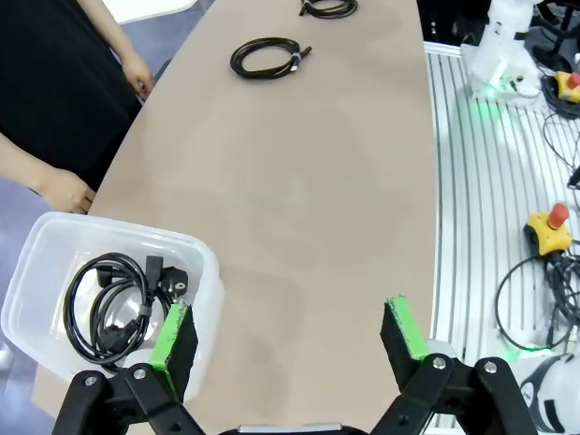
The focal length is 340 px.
<question>What's the range from the camera to the point at (369, 13)? I need it in millimetres. Number only.</question>
<answer>743</answer>
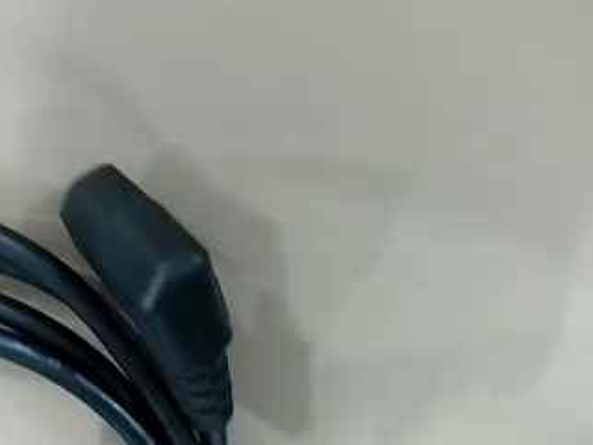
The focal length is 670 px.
<question>What's the range from the camera to the point at (4, 271)? I need it in millimetres. Number only.</question>
<answer>137</answer>
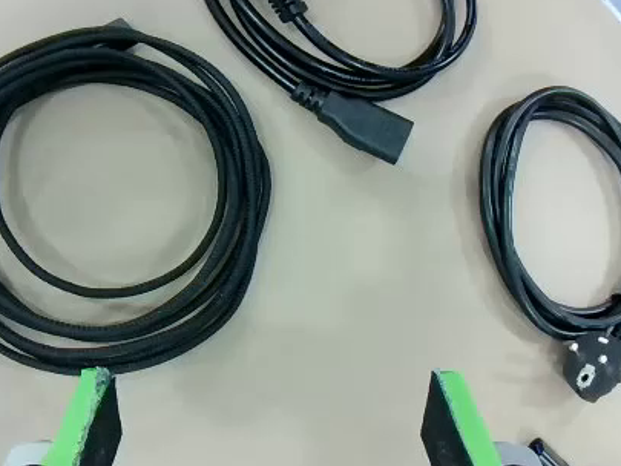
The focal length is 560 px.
<question>What's the range from the camera to the point at (9, 203)? I need it in millimetres. Number only.</question>
<answer>227</answer>
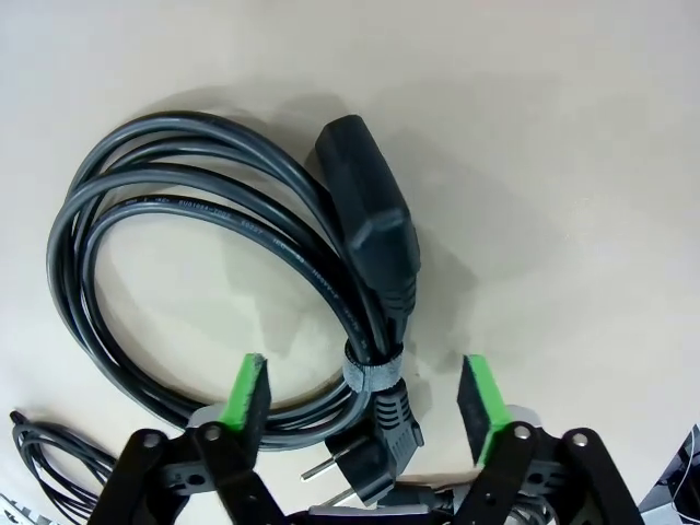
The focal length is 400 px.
<question>What's the range from the camera to the point at (334, 392)? I need it in millimetres. Number only.</question>
<answer>159</answer>
